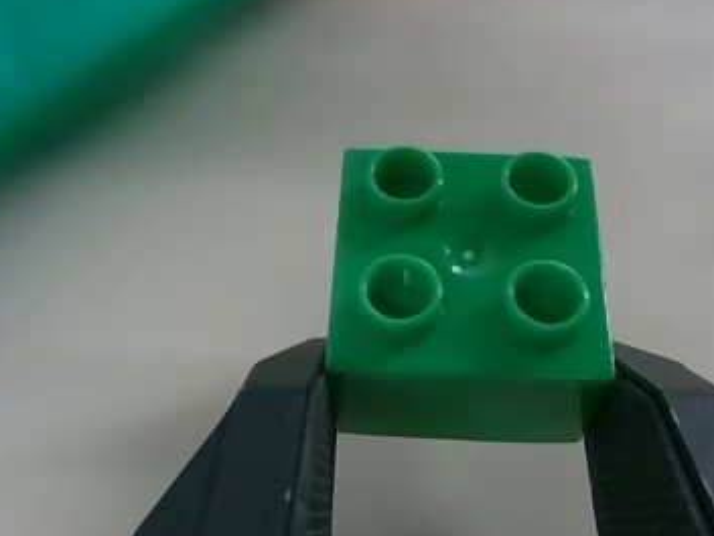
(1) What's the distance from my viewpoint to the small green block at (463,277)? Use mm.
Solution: 93 millimeters.
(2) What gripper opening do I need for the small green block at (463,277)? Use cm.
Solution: 3.1 centimeters.
